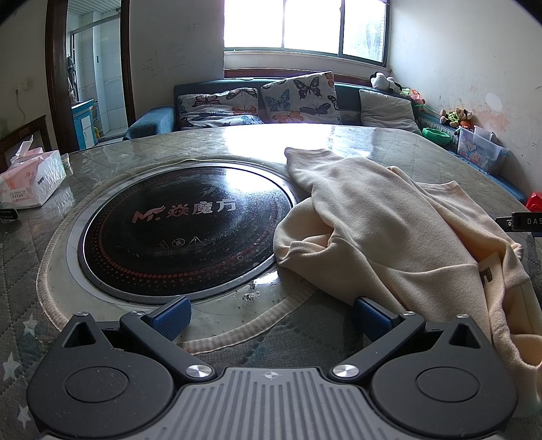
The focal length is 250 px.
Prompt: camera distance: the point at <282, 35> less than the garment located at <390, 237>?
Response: No

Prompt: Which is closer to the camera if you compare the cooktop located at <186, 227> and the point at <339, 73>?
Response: The cooktop located at <186, 227>

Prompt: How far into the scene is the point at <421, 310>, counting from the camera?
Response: About 122 mm

